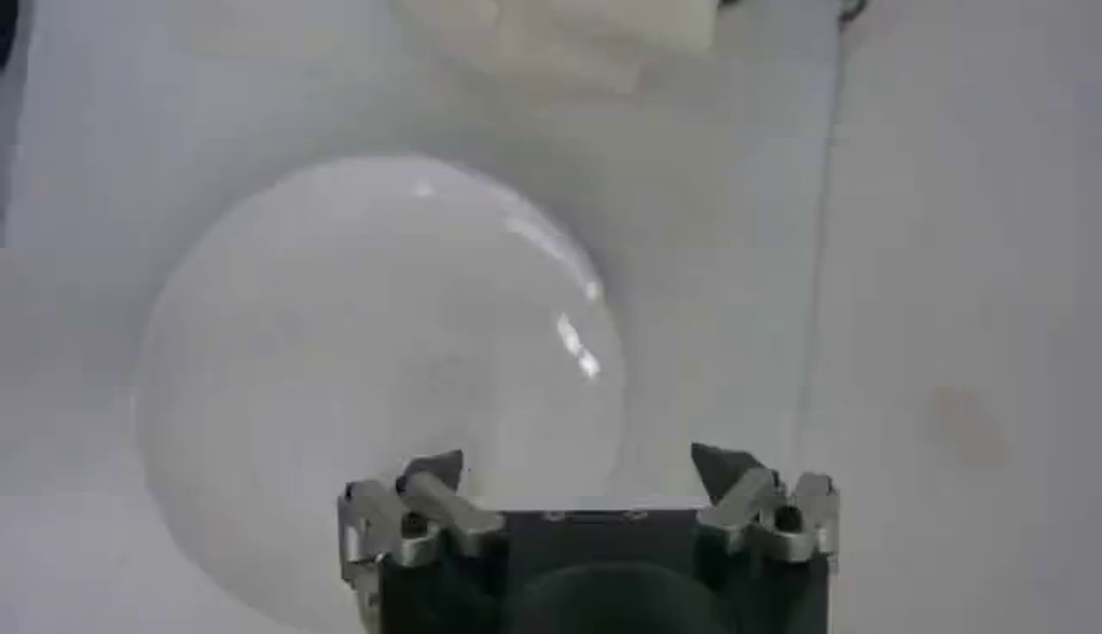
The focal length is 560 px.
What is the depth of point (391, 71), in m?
0.383
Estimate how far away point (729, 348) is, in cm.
47.8
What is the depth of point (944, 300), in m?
0.396
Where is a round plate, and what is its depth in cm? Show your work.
Pixel: (381, 326)
Opposite edges: (156, 498), (582, 256)
Size in the image = sqrt((582 - 156)^2 + (498 - 256)^2) = 490 px
Physical size: about 30.5 cm
Distance = focal length * physical size / size in the image = 560 * 30.5 / 490 = 34.9 cm
